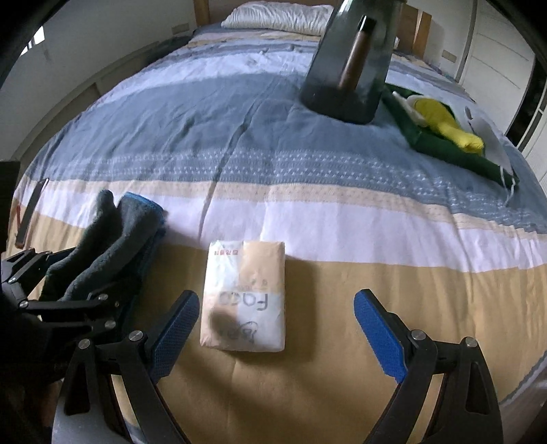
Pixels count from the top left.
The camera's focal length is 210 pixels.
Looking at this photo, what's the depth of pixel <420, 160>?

238 millimetres.

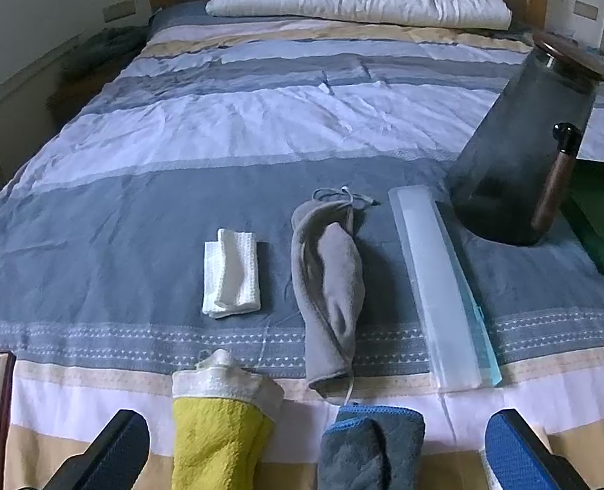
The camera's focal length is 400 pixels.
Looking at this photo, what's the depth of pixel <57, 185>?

592 millimetres.

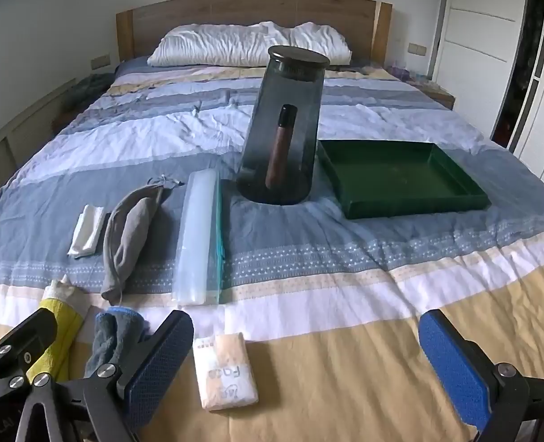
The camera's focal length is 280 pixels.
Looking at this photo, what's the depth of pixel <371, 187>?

477 millimetres.

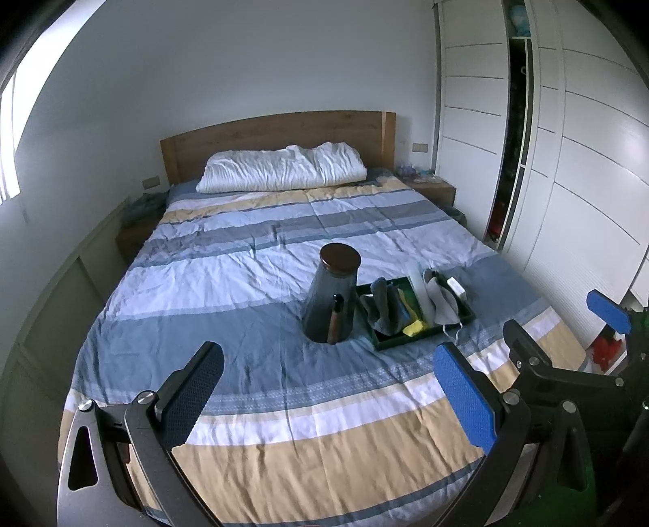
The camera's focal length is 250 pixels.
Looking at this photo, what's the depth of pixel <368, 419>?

449 millimetres.

